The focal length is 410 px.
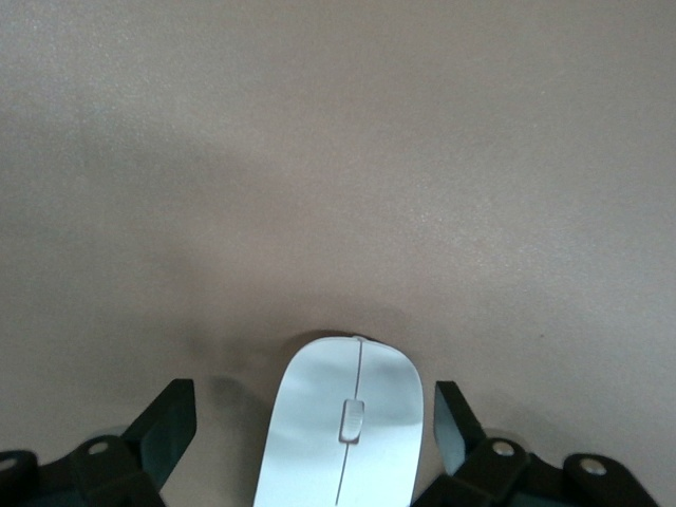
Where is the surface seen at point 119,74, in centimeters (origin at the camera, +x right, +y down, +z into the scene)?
(-7.7, -6.4, 14.1)

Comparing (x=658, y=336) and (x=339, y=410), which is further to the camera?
(x=658, y=336)

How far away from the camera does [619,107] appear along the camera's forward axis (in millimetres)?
159

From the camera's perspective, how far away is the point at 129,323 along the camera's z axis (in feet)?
0.489

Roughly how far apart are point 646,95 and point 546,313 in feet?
0.308

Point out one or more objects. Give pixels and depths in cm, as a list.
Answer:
- mouse [344,425]: 13.3 cm

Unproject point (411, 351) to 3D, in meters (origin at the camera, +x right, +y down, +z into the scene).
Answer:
(0.027, 0.036, 0.160)

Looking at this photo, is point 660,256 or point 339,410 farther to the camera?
point 660,256

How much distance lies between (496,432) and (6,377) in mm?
188

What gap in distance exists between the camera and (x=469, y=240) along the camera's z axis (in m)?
0.158

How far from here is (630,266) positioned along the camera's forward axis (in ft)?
0.545

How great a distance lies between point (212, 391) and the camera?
0.154 metres

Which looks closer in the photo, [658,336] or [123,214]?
[123,214]

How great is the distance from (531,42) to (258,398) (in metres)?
0.170

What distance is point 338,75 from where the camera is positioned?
0.148 meters

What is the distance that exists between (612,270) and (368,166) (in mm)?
109

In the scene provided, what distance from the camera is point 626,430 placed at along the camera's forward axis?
0.568 feet

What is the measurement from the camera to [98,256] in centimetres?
14.6
